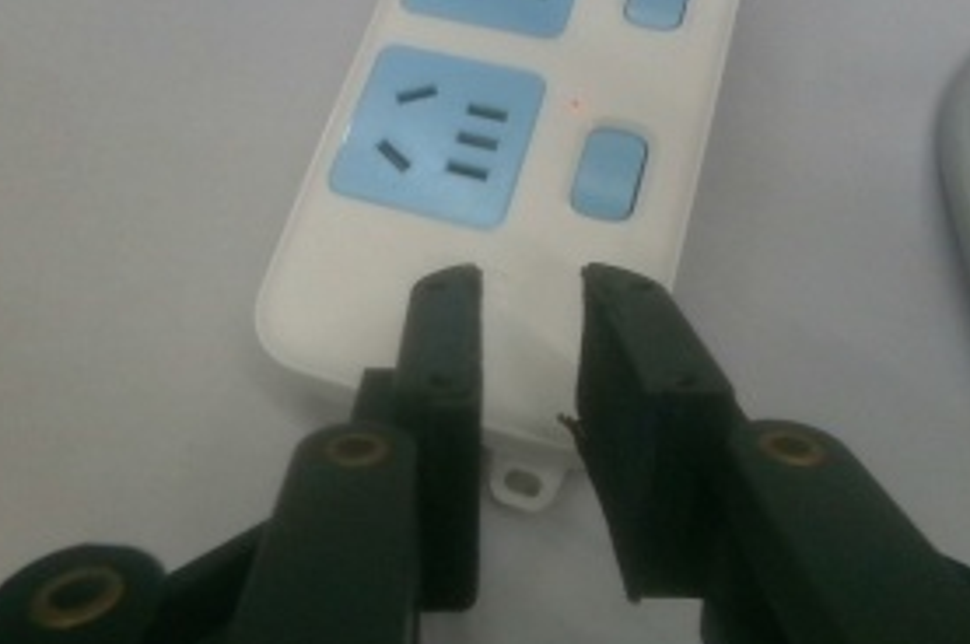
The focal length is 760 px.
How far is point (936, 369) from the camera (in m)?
0.151
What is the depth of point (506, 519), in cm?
14.7
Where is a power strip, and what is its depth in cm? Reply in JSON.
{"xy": [513, 120], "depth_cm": 14.4}
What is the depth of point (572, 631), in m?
0.139
